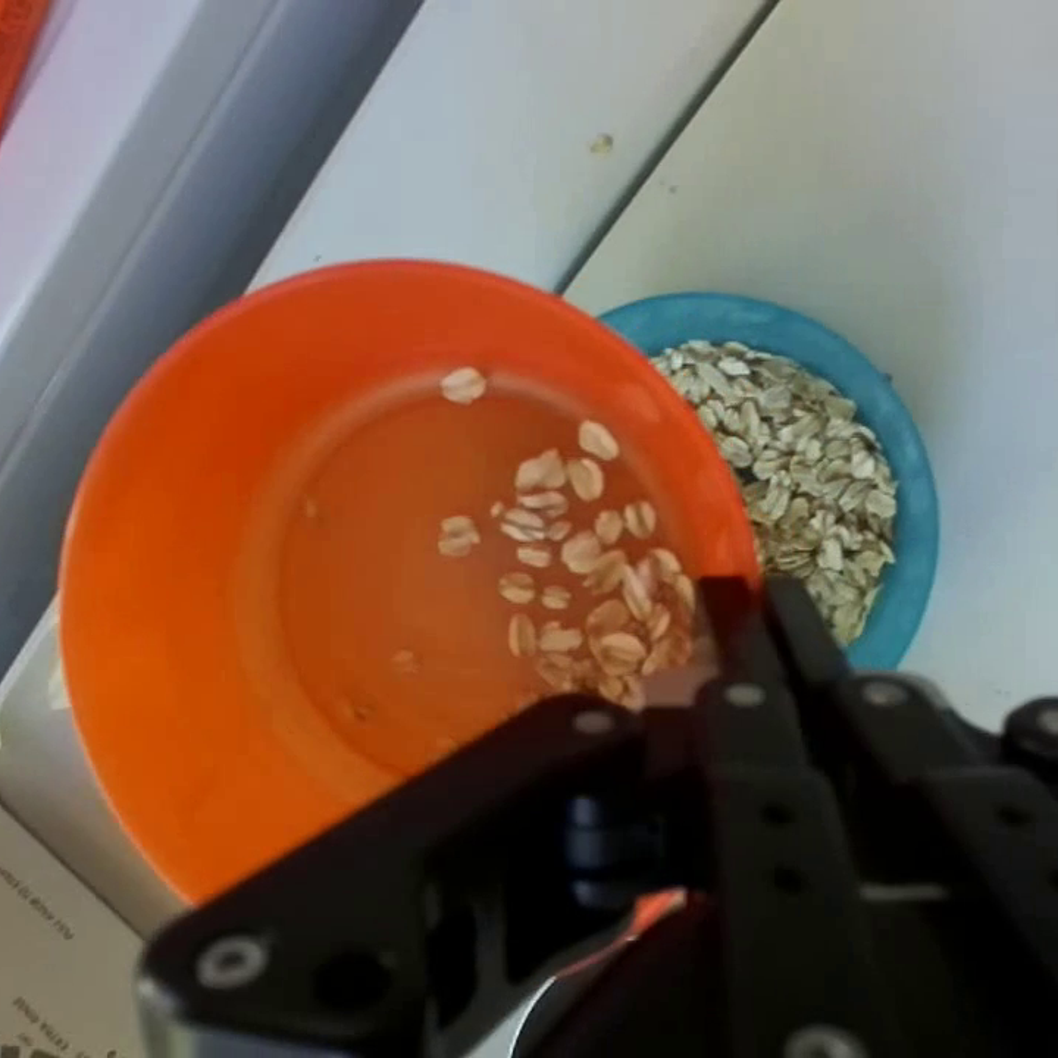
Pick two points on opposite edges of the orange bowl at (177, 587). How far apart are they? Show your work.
Actual size ≈ 11.3 cm
Edges: (64, 670), (676, 394)
Size in the image = sqrt((676 - 64)^2 + (670 - 394)^2) = 671 px
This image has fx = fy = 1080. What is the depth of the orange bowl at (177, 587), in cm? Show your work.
Depth = focal length * actual size / size in the image = 1080 * 11.3 / 671 = 18.2 cm
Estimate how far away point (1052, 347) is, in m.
0.29
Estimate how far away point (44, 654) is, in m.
0.40
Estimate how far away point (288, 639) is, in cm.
21.0
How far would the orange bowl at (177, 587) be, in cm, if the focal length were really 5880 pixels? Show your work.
Depth = focal length * actual size / size in the image = 5880 * 11.3 / 671 = 99.0 cm
